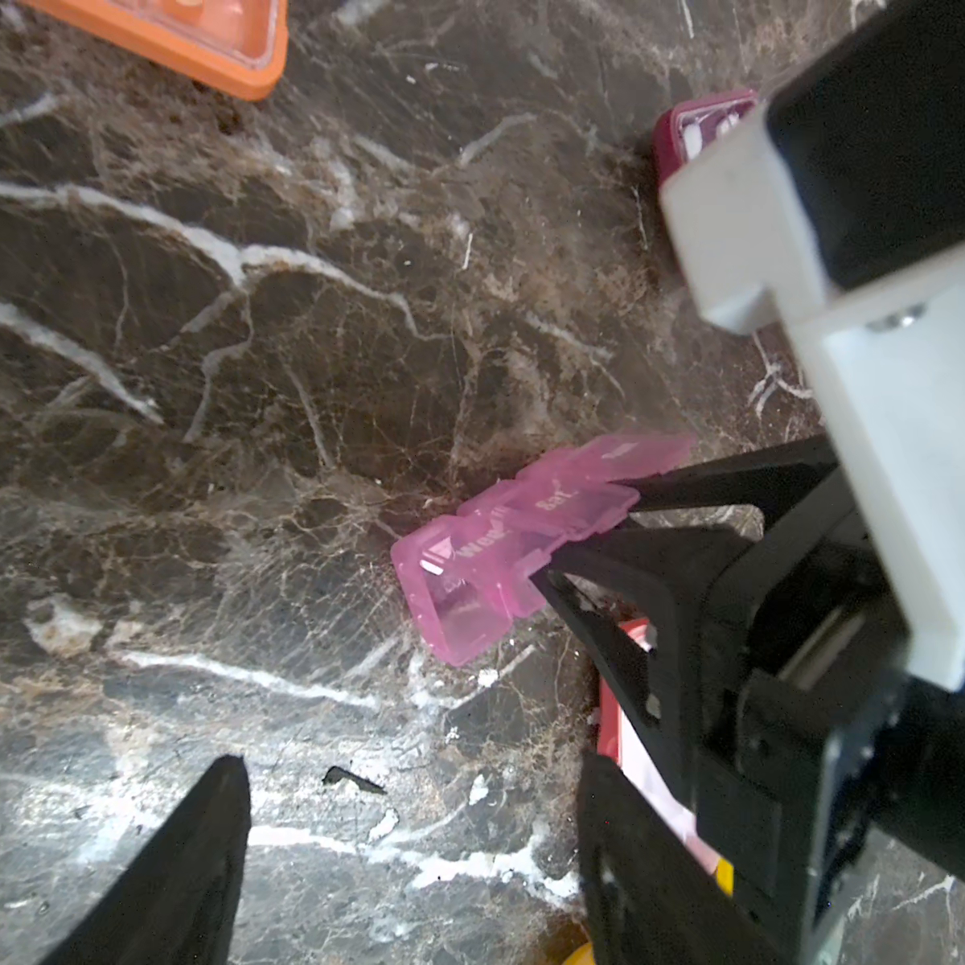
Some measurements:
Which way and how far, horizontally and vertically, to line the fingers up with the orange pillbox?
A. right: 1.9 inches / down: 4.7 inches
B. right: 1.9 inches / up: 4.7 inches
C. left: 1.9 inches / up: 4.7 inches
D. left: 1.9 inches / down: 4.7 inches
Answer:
C.
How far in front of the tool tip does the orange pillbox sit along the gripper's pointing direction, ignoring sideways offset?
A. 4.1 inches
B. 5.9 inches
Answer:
A.
